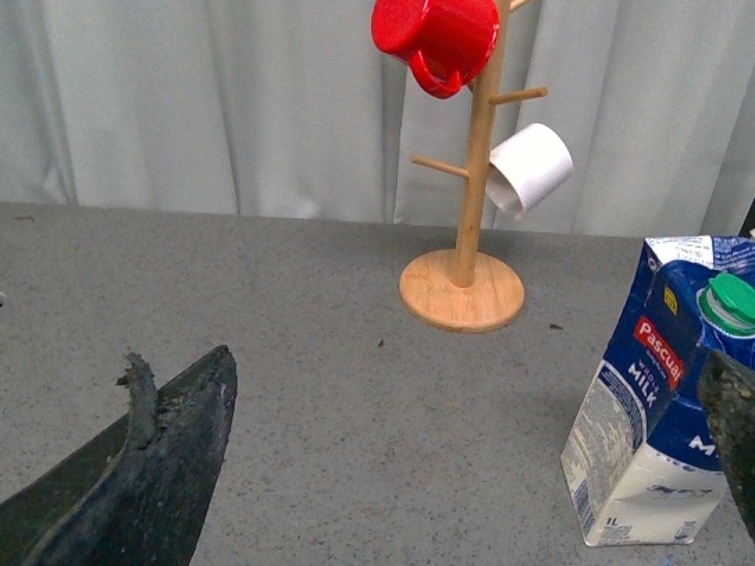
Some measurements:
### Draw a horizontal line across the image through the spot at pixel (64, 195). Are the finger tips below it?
yes

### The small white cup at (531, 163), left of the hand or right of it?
right

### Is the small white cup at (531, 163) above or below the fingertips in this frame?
above

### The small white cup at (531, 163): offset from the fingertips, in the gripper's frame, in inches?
right 4 inches, then down 4 inches, then forward 16 inches

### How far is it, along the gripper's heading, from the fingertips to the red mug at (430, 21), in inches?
around 13 inches

